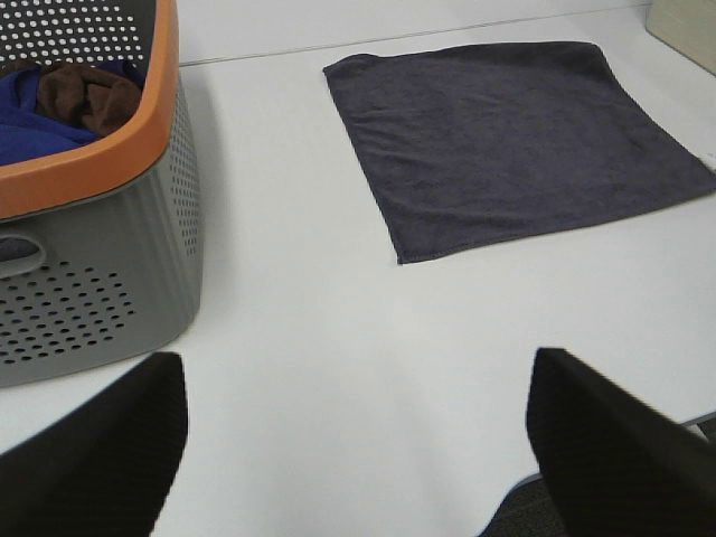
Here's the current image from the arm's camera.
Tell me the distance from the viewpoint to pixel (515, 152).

0.585 m

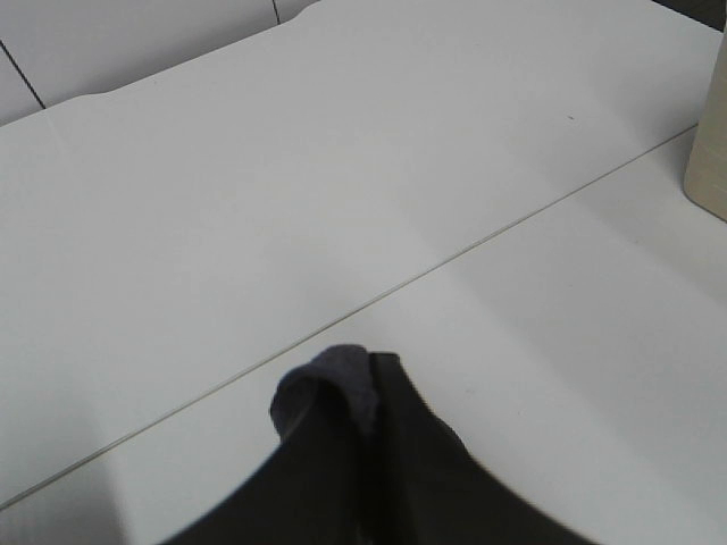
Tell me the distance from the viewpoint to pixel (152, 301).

0.587 m

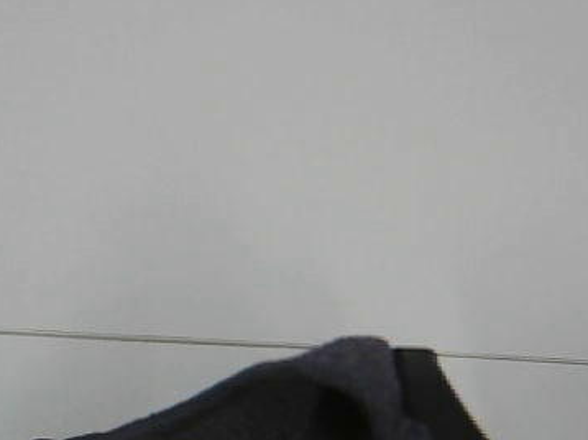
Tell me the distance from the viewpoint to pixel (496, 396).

0.589 m

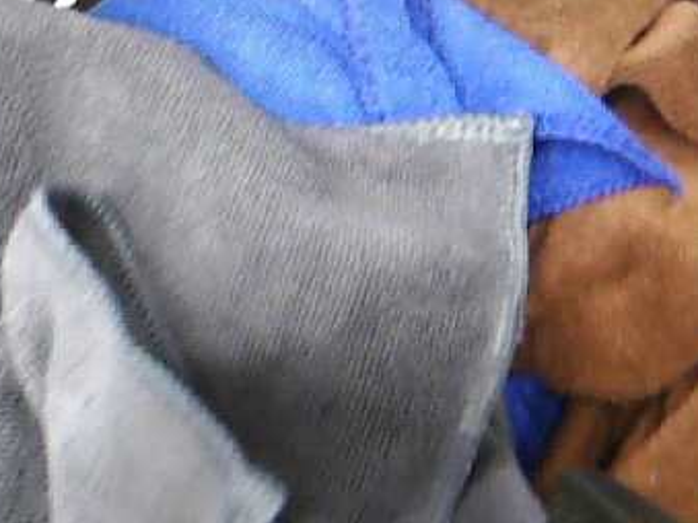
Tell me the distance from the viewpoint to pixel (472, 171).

0.211 m

